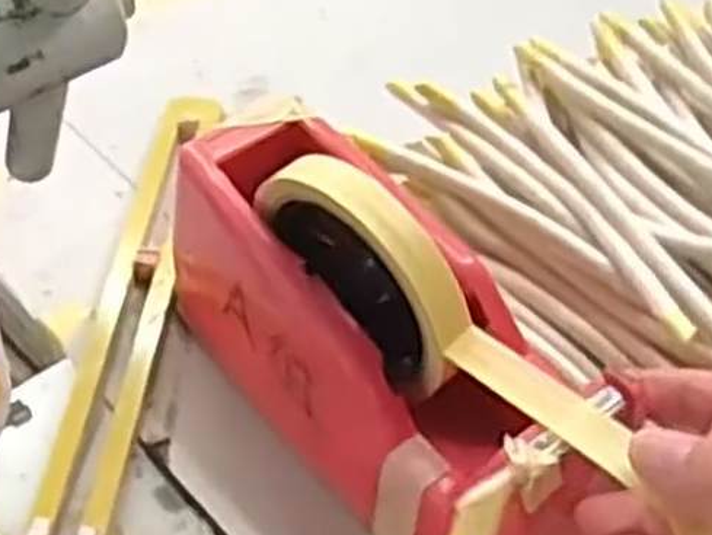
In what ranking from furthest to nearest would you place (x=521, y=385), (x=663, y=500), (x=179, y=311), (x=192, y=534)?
(x=179, y=311)
(x=192, y=534)
(x=521, y=385)
(x=663, y=500)

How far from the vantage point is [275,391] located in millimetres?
450

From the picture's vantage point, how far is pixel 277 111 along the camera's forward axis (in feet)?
1.487

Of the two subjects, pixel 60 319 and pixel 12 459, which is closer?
pixel 12 459

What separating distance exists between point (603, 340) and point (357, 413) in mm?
113

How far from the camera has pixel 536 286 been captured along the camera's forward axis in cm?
48.3

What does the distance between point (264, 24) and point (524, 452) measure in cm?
36.9

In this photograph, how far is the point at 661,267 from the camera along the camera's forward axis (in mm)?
449

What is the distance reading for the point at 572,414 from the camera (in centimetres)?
36.5

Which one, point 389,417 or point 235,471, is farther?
point 235,471

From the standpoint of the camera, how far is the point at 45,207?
54.8 centimetres

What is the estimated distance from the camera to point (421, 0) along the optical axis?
633 millimetres

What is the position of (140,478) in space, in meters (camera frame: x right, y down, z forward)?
(-0.085, 0.083, 0.450)

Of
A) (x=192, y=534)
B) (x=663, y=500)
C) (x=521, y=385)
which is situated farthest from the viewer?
(x=192, y=534)

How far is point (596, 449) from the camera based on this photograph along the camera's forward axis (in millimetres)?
350

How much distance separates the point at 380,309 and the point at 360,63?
22.4 cm

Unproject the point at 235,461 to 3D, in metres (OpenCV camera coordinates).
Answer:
(-0.049, 0.077, 0.461)

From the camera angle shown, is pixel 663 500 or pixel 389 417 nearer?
pixel 663 500

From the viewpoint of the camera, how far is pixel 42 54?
11.74 inches

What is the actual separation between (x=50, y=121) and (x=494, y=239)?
0.697ft

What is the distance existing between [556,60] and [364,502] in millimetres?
229

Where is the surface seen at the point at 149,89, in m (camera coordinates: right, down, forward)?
(-0.113, -0.097, 0.611)

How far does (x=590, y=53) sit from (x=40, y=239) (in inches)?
11.09
